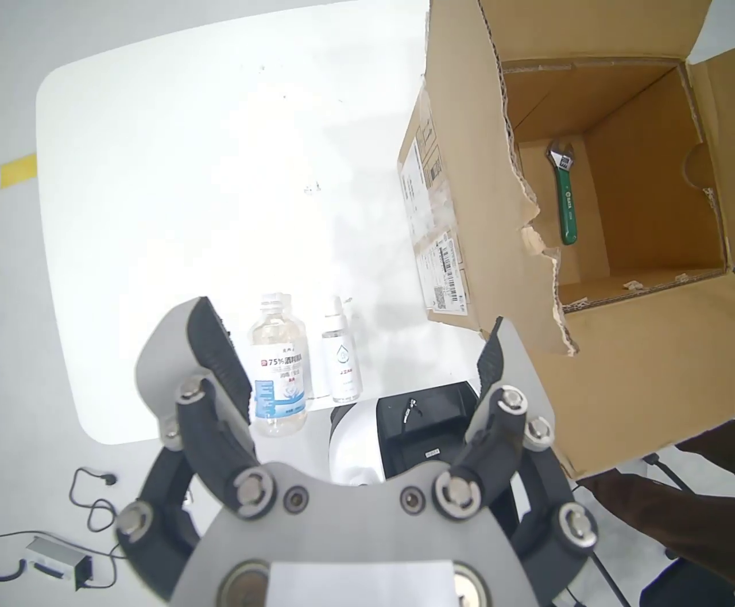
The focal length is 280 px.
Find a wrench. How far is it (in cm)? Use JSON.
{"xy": [563, 158], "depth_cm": 38.4}
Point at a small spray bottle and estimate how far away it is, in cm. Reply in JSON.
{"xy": [340, 357], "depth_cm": 36.0}
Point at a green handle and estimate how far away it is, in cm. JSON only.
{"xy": [567, 218], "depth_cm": 38.5}
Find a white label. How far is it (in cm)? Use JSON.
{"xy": [279, 373], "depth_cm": 33.4}
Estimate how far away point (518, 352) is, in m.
0.101
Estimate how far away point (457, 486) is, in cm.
5.8
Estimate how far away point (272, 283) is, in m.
0.391
